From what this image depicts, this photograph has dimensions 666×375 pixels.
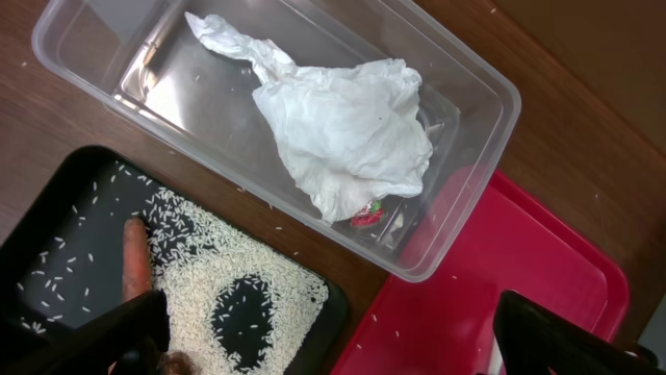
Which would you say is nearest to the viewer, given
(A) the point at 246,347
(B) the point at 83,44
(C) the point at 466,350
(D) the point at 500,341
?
(D) the point at 500,341

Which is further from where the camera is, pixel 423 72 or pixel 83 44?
pixel 423 72

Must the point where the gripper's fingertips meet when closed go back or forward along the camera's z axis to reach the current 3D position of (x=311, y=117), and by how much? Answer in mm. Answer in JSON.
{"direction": "forward", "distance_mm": 198}

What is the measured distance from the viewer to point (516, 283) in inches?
15.71

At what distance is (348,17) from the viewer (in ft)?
1.114

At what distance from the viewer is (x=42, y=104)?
292mm

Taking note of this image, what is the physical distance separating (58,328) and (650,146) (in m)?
0.711

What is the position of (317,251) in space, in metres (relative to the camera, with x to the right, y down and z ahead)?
(-0.016, 0.065, 0.349)

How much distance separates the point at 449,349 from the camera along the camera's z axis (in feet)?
1.247

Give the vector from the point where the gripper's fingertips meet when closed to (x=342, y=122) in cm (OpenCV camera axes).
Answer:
(0.9, -9.1, 20.0)

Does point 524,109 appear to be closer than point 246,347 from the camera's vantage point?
No

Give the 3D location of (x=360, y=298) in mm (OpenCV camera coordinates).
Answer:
(29, 117, 360)

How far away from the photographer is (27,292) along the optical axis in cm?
29.1

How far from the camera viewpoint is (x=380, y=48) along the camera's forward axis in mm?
347

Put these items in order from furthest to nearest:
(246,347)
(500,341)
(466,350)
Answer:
(466,350) > (246,347) > (500,341)

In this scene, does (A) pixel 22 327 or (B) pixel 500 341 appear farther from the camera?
(A) pixel 22 327

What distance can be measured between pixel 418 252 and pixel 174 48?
29.4 centimetres

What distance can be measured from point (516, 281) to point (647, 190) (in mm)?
236

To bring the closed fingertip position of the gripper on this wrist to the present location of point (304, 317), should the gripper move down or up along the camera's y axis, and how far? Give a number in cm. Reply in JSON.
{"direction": "down", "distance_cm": 9.7}

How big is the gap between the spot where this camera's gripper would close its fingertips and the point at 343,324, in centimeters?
28.1

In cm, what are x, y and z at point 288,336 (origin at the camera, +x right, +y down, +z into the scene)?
(-4.5, 15.0, 34.0)

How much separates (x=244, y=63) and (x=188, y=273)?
0.682 feet

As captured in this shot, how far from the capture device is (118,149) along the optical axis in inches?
12.06

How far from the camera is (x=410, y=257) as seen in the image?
1.128 ft

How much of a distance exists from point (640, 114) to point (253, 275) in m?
0.533

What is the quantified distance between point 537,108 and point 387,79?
0.219m

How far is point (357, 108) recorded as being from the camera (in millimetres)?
297
